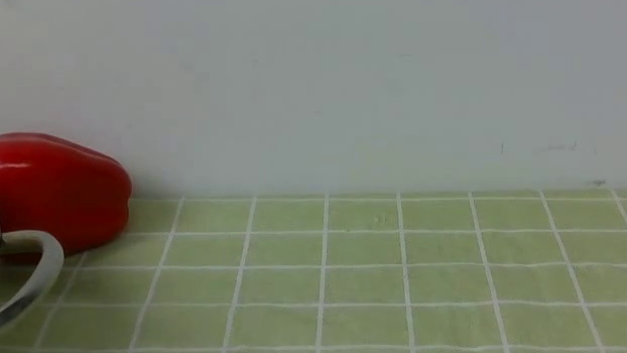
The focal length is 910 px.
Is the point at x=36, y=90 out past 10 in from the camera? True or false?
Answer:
true
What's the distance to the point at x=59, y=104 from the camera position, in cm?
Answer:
About 55.9 cm.
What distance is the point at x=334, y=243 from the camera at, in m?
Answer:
0.527 m or so.
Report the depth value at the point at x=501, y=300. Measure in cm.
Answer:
About 46.7 cm.
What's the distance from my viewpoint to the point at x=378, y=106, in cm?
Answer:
Close to 54.9 cm.
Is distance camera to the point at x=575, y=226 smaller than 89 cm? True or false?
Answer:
true
